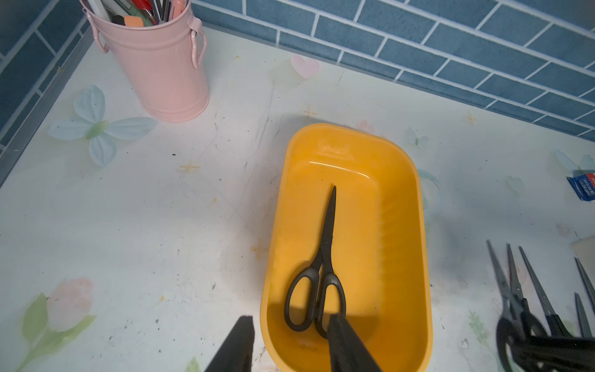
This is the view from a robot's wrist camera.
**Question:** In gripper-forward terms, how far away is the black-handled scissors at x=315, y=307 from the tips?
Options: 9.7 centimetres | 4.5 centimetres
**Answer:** 9.7 centimetres

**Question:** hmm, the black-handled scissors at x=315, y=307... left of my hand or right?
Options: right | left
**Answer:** right

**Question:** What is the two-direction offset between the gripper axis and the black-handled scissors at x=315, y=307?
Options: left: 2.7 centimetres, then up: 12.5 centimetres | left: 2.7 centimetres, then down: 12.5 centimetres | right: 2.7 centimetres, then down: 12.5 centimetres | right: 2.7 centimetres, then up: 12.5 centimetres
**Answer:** right: 2.7 centimetres, then down: 12.5 centimetres

